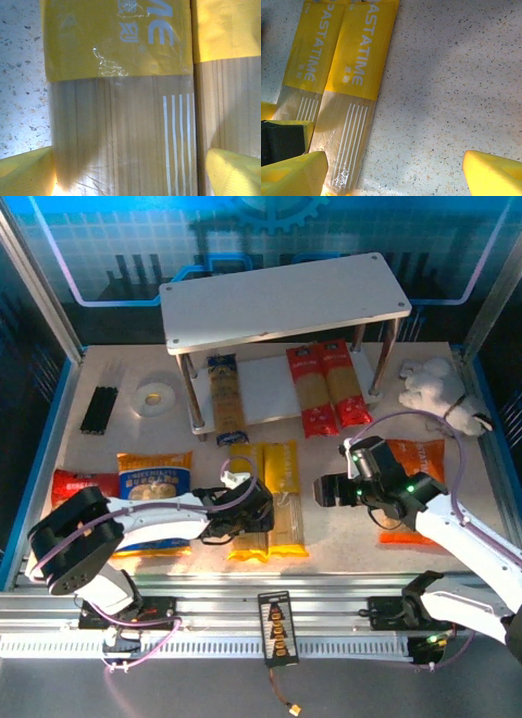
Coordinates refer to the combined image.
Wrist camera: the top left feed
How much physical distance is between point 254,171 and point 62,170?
0.282ft

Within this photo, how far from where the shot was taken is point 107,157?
0.07m

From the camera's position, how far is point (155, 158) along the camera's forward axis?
0.08 meters

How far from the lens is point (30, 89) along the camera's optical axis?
0.09 meters

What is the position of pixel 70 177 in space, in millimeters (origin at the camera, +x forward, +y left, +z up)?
(75, 28, -38)

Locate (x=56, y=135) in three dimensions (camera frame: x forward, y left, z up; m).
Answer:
(0.077, 0.036, -0.018)

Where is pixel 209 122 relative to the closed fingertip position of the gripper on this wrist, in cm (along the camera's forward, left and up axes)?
(0.0, -4.5, 2.0)

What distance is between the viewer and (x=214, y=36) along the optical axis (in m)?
0.09

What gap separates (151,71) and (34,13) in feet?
0.25

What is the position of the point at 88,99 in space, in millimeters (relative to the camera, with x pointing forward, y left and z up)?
(73, 19, -1)

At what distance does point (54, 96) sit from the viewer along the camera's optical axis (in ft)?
0.25

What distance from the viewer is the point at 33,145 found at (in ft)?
0.31

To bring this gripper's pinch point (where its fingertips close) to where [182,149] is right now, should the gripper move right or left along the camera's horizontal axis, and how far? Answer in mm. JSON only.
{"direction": "right", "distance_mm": 27}

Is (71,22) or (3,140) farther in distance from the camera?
(3,140)

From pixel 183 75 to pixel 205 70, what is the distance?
0.02 m

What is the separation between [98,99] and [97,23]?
0.112 ft

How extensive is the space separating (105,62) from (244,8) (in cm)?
8.0

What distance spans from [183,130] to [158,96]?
0.081 feet

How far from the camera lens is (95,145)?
7.4 cm

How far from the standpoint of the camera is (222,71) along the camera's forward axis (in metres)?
0.09

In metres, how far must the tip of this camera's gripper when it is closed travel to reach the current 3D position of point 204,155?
0.04

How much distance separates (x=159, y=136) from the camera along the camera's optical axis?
8.2 cm

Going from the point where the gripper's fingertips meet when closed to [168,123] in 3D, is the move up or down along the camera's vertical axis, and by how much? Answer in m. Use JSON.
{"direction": "up", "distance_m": 0.021}
